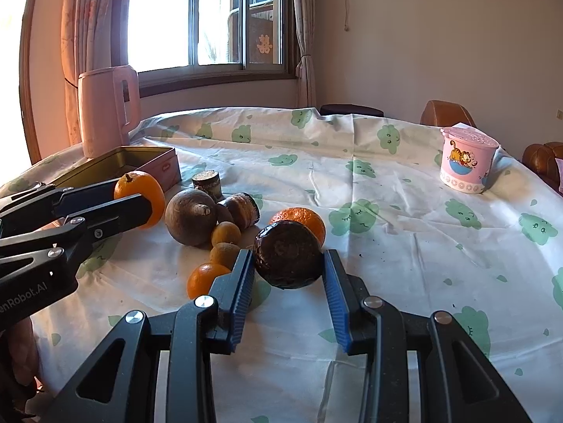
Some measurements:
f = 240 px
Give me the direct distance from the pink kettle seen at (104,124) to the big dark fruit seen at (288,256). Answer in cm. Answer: 57.2 centimetres
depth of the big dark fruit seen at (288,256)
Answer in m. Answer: 0.108 metres
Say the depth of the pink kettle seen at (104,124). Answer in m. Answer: 0.431 metres
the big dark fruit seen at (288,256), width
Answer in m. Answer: 0.032 metres
